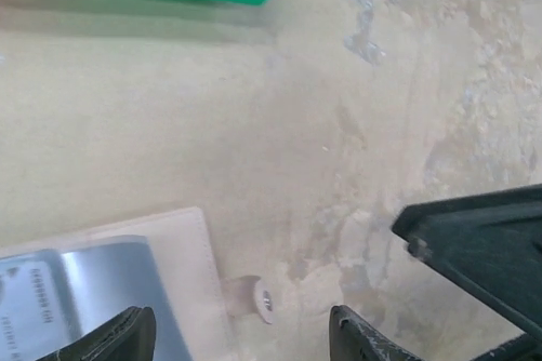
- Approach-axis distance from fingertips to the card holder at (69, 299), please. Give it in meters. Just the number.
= 0.044
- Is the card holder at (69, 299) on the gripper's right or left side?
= left
